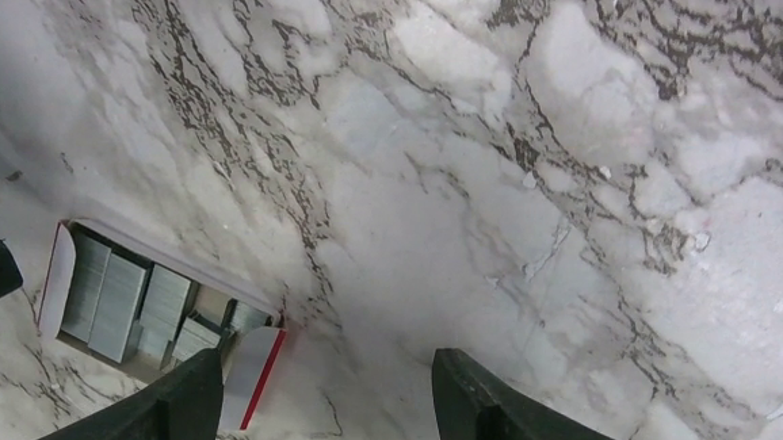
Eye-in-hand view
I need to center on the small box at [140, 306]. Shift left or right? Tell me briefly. For the small box at [140, 306], it's left.
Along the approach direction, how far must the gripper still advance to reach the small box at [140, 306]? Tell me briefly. About 19mm.
